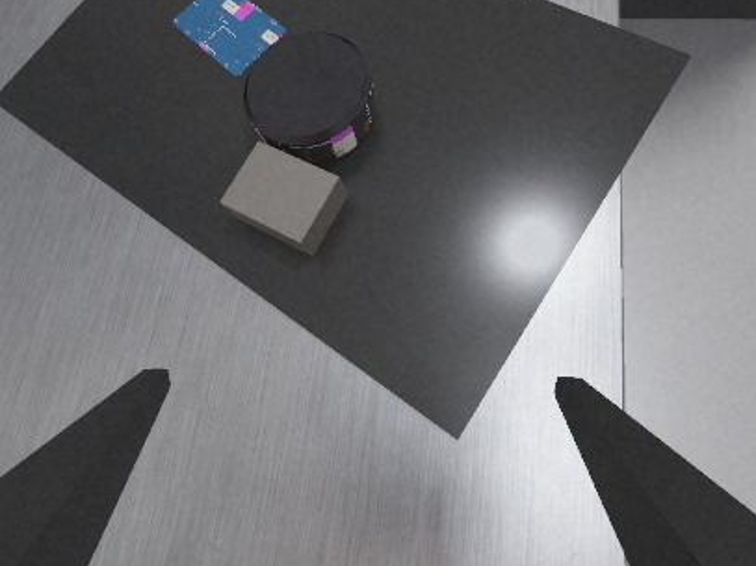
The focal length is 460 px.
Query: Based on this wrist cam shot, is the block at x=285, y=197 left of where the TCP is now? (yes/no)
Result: yes
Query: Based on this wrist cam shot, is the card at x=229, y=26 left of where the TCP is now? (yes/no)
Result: yes
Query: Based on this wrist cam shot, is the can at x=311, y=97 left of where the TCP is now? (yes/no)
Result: yes
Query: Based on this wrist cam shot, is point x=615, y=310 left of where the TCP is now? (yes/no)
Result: no
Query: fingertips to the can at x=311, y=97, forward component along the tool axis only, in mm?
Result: 199 mm
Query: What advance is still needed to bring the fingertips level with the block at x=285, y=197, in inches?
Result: 6.4 in
